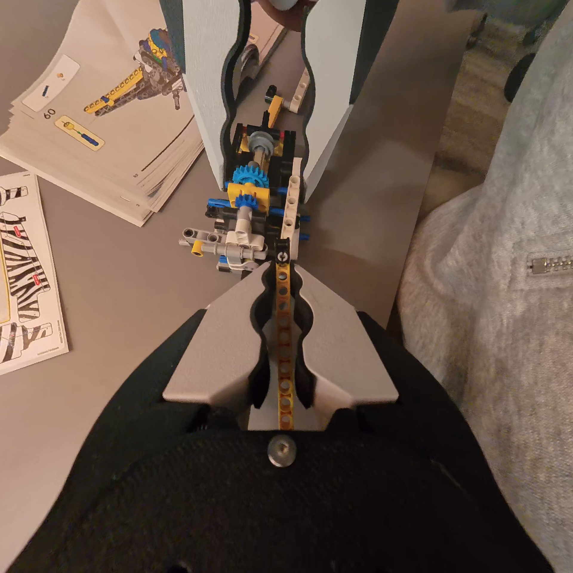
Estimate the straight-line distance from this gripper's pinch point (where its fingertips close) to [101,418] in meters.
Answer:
0.114

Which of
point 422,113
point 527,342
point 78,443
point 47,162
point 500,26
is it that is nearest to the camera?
point 527,342

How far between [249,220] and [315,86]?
0.243ft

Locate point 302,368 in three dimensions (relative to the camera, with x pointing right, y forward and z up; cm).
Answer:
(0.5, 7.3, -2.5)

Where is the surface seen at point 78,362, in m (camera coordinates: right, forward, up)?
(-0.138, 0.159, -0.050)

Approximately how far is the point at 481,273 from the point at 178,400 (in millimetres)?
199

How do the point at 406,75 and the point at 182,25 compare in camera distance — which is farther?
the point at 406,75

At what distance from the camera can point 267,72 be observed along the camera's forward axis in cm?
23.5

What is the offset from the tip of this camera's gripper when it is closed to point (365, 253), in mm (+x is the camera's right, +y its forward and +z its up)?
(67, 50, 13)

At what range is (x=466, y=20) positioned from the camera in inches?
11.30

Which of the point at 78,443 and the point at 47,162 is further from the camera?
the point at 47,162

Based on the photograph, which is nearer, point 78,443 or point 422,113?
point 78,443

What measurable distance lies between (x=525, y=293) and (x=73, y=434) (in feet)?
0.847

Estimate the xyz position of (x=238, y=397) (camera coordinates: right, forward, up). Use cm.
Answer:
(-1.3, 6.7, -3.1)

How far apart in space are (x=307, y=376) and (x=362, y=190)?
0.194 m

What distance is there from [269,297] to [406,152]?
8.71 inches

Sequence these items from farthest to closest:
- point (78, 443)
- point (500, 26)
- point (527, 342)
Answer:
point (500, 26)
point (78, 443)
point (527, 342)

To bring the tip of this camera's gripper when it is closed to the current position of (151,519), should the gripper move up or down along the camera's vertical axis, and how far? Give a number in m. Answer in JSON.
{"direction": "down", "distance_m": 0.054}

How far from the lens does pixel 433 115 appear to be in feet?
0.809

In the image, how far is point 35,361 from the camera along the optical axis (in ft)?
0.512

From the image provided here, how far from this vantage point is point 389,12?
0.102 m

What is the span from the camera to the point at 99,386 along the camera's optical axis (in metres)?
0.157

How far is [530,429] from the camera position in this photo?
89 millimetres

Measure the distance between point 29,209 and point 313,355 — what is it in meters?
0.236

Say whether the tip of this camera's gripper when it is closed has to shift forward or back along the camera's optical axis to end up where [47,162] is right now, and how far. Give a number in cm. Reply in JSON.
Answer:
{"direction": "forward", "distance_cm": 3.5}

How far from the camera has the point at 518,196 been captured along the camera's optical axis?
0.373ft

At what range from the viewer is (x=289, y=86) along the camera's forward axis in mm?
234
